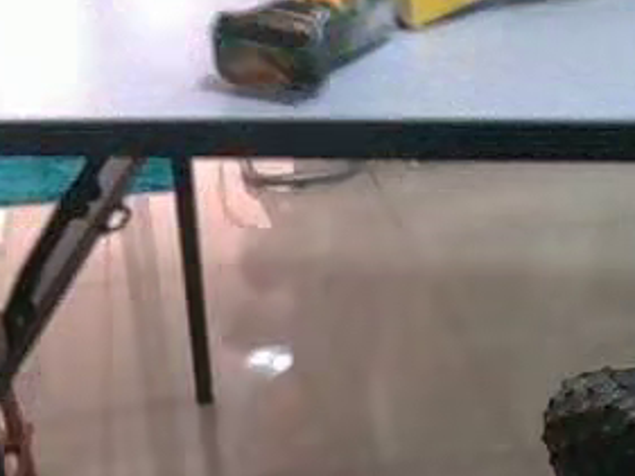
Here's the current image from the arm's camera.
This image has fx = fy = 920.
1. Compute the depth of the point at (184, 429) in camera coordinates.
Estimated at 120.4 centimetres.
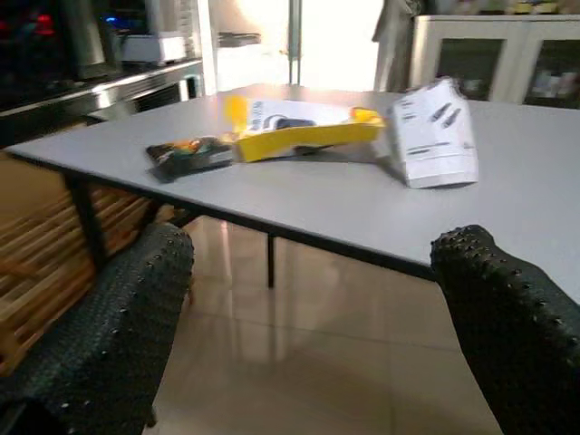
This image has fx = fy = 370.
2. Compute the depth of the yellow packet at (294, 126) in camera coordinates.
Estimated at 48.2 centimetres.
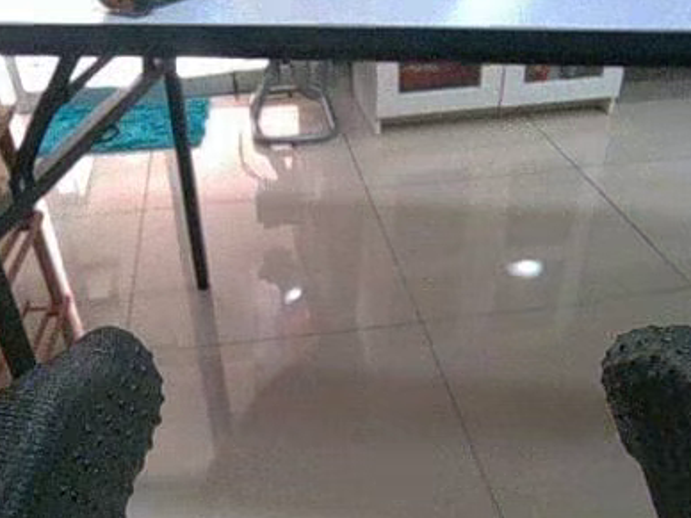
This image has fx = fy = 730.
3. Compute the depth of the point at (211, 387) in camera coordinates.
Estimated at 115.4 centimetres.
